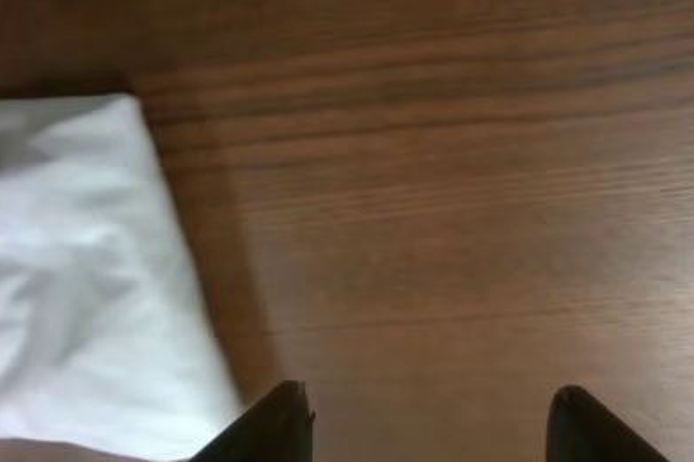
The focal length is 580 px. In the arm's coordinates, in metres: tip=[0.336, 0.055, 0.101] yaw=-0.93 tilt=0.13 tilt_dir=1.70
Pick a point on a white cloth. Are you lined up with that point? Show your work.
White cloth: at (39, 334)
Where the gripper would land: (465, 189)
Offset right in the image ≈ -0.164 m
Offset up in the image ≈ -0.064 m
Image right, in the arm's axes = (cos(yaw), sin(yaw)) = (cos(-0.93), sin(-0.93)) = (0.598, -0.802)
Image up, in the arm's axes = (-sin(yaw), cos(yaw)) = (0.802, 0.598)
Move = offset right × image right + offset up × image up = -0.164 × (0.598, -0.802) + (-0.064) × (0.802, 0.598) = (-0.149, 0.093) m
New position = tip + move = (0.336, 0.055) + (-0.149, 0.093) = (0.187, 0.148) m
Distance to move = √((-0.149)² + 0.093²) = 0.176 m
Lined up (within 0.02 m)? 0.176 ≥ 0.02, so no
